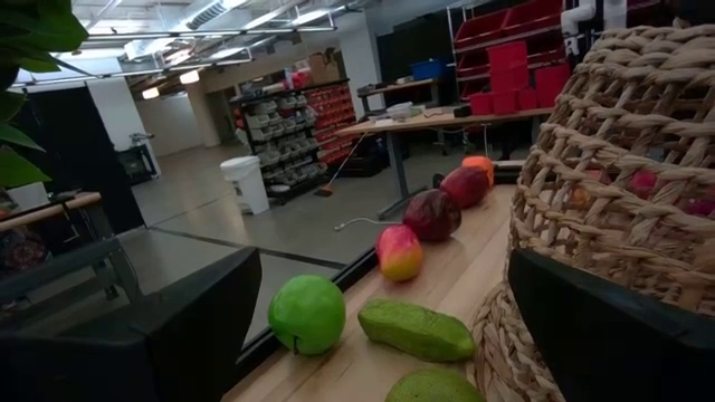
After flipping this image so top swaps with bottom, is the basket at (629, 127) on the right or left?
Right.
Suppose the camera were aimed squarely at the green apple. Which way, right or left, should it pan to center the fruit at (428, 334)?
Right.
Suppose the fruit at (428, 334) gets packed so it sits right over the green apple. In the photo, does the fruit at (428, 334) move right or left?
Left.
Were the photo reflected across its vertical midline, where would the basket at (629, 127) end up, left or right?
Left.
